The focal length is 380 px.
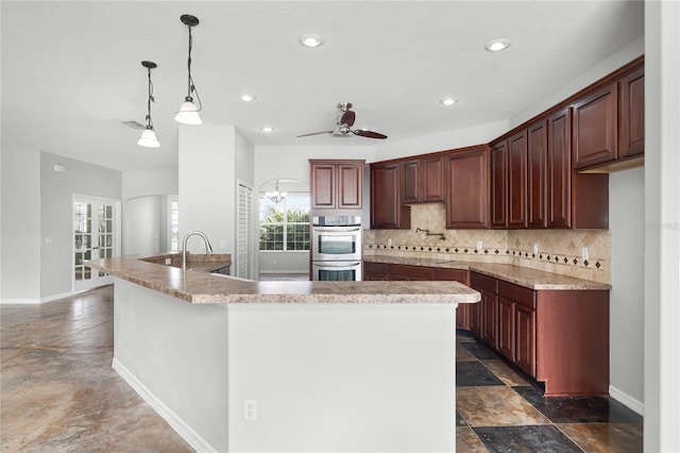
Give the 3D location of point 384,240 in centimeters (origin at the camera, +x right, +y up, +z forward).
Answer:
(69, -22, 599)

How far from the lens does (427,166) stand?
16.8 ft

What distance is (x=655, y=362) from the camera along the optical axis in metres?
1.95

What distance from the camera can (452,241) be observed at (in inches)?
207

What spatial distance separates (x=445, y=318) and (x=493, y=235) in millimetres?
3257

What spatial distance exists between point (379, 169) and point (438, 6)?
135 inches

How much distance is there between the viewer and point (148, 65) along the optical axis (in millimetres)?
3039

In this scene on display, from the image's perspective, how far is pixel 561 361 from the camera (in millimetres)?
2961

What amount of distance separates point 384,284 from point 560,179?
202cm

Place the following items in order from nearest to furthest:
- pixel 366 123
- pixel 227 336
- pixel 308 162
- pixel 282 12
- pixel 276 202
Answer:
pixel 227 336 → pixel 282 12 → pixel 366 123 → pixel 308 162 → pixel 276 202

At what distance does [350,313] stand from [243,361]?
587 mm

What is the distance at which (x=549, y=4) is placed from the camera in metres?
2.25

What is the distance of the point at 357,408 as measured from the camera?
1.91 metres

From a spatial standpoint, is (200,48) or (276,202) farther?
(276,202)

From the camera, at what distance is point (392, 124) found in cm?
486

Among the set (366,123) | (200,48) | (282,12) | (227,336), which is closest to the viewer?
(227,336)

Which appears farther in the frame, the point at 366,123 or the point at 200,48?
the point at 366,123

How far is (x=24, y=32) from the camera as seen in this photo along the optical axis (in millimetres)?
2561

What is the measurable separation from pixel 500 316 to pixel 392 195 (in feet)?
7.93

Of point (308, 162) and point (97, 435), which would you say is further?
point (308, 162)

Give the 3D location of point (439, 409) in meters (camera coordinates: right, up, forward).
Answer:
(0.50, -0.92, 1.91)

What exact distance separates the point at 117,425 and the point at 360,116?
3676mm

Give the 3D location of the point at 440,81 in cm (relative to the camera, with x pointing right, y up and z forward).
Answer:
(90, 130, 343)
